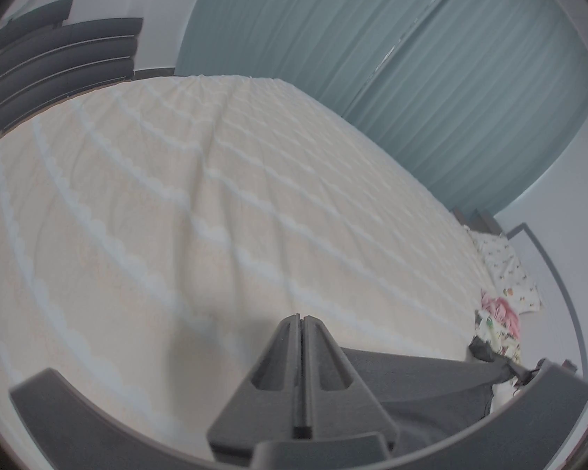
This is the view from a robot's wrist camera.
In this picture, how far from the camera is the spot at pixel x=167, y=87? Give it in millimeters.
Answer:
277
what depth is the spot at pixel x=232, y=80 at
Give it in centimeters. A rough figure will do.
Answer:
46
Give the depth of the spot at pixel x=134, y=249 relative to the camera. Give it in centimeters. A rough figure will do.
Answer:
13
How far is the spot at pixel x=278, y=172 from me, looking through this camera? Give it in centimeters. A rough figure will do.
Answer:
29
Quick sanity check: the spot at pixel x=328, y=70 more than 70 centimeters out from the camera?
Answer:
Yes
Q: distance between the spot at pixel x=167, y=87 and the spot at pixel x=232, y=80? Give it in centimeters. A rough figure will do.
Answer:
27
